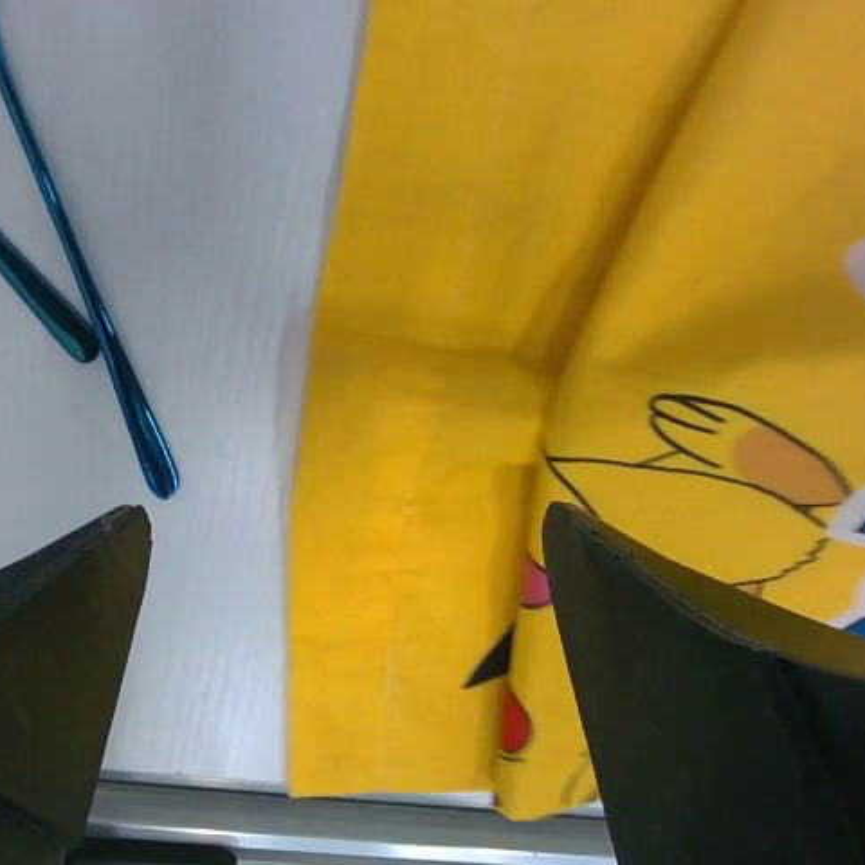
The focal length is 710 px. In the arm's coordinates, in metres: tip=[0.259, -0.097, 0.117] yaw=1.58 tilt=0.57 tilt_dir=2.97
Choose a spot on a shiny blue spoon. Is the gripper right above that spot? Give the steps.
Shiny blue spoon: pixel (159, 469)
Going straight down, the gripper lands at: (314, 401)
Gap right in the picture ~ -0.055 m
Gap up in the picture ~ -0.023 m
Picture right, in the arm's axes = (cos(yaw), sin(yaw)) = (cos(1.58), sin(1.58)) = (-0.009, 1.000)
Picture up, in the arm's axes = (-sin(yaw), cos(yaw)) = (-1.000, -0.009)
Move = gap right * picture right + gap up * picture up = -0.055 * (-0.009, 1.000) + (-0.023) * (-1.000, -0.009) = (0.023, -0.055) m
Target = tip + move = (0.259, -0.097) + (0.023, -0.055) = (0.282, -0.152) m
Distance to move = sqrt(0.023**2 + (-0.055)**2) = 0.060 m
Lined up (within 0.02 m)? 0.060 >= 0.02, so no
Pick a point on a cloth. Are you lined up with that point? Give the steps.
Cloth: pixel (615, 287)
Going straight down, the gripper lands at: (314, 401)
Gap right in the picture ~ 0.101 m
Gap up in the picture ~ 0.037 m
Picture right, in the arm's axes = (cos(yaw), sin(yaw)) = (cos(1.58), sin(1.58)) = (-0.009, 1.000)
Picture up, in the arm's axes = (-sin(yaw), cos(yaw)) = (-1.000, -0.009)
Move = gap right * picture right + gap up * picture up = 0.101 * (-0.009, 1.000) + 0.037 * (-1.000, -0.009) = (-0.038, 0.101) m
Target = tip + move = (0.259, -0.097) + (-0.038, 0.101) = (0.221, 0.004) m
Distance to move = sqrt((-0.038)**2 + 0.101**2) = 0.108 m
Lined up (within 0.02 m)? 0.108 >= 0.02, so no
